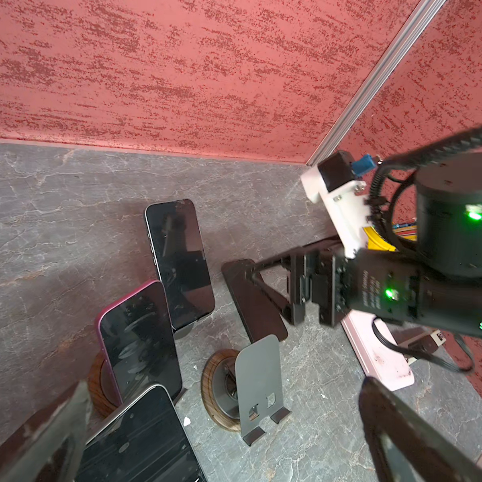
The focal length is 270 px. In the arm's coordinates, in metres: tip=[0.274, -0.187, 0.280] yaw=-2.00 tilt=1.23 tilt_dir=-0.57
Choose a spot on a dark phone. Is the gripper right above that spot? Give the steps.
Dark phone: at (135, 333)
Spot straight below the gripper: (145, 452)
Error right in the image ≈ -0.023 m
Error up in the image ≈ 0.085 m
Image right, in the arm's axes = (cos(yaw), sin(yaw)) = (cos(-2.00), sin(-2.00)) = (-0.416, -0.909)
Image up, in the arm's axes = (-sin(yaw), cos(yaw)) = (0.909, -0.416)
Move = error right × image right + error up × image up = -0.023 × (-0.416, -0.909) + 0.085 × (0.909, -0.416) = (0.087, -0.014) m
Target = tip + move = (0.274, -0.187) + (0.087, -0.014) = (0.361, -0.201) m
Distance to move = √(0.087² + (-0.014)²) = 0.088 m
Lined up (within 0.02 m)? 0.088 ≥ 0.02, so no
